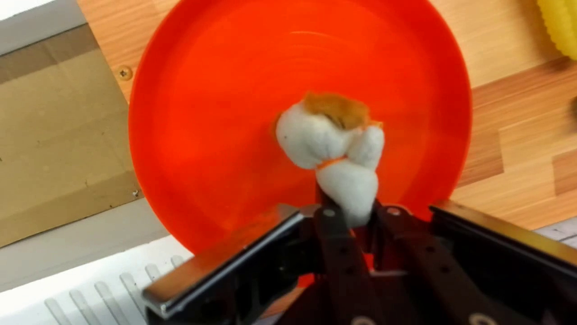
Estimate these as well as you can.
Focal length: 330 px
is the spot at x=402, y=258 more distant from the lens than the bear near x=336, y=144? No
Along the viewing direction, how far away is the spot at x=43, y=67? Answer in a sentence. The image puts the spot at x=43, y=67 at a depth of 26.9 cm.
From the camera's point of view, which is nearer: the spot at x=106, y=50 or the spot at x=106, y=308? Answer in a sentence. Weighing the spot at x=106, y=50 against the spot at x=106, y=308 for camera distance, the nearer is the spot at x=106, y=50.
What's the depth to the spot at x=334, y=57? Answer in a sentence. In camera coordinates, the spot at x=334, y=57 has a depth of 18.8 cm.
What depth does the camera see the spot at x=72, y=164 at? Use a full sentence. The camera's distance to the spot at x=72, y=164 comes out to 30.3 cm.
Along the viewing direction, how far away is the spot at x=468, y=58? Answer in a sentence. The z-distance from the camera to the spot at x=468, y=58 is 19.3 cm.
